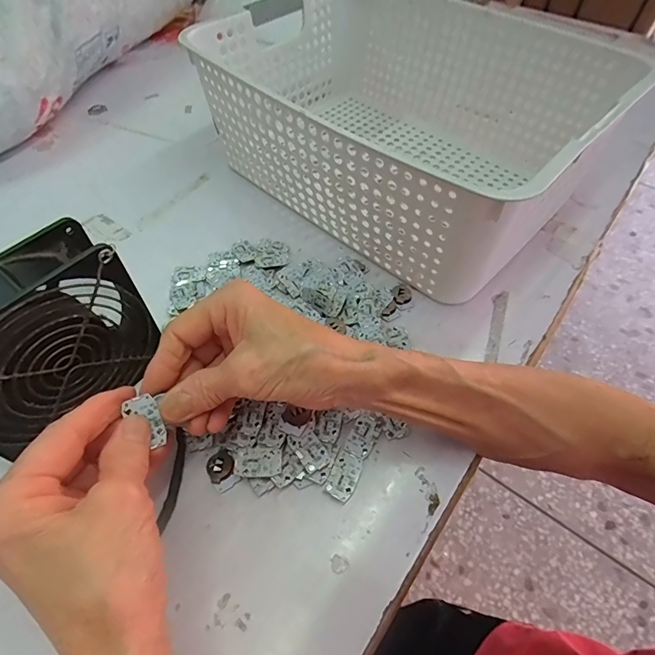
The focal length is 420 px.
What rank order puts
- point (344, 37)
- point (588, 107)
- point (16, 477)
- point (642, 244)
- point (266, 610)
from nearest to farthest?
point (16, 477), point (266, 610), point (588, 107), point (344, 37), point (642, 244)

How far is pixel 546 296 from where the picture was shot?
364 millimetres

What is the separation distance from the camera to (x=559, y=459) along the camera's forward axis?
0.881 feet

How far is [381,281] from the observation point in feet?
1.232

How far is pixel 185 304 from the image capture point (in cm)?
34.5

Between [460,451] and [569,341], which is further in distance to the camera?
[569,341]

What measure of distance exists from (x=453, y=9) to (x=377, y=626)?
55.1cm

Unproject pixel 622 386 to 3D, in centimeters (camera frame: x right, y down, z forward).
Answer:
(87.7, 17.5, 125.0)

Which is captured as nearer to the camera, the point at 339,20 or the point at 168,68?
the point at 339,20

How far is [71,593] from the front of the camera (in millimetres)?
156

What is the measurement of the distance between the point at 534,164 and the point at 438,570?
86.7cm

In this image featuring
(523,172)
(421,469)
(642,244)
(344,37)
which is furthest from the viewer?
(642,244)

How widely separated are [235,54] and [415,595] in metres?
1.029

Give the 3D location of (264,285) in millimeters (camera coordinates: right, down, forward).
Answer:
(-55, -36, 361)

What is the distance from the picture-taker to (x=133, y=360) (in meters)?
0.292

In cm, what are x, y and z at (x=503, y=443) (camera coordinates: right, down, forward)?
(11.1, 7.3, 26.3)

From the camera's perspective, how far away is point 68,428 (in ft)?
0.642

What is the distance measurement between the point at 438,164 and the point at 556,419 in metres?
0.329

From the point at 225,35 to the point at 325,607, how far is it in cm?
48.6

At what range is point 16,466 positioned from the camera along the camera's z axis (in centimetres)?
17.7

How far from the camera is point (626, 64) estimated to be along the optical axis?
357mm

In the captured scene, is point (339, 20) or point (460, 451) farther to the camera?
point (339, 20)

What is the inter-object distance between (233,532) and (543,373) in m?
0.217
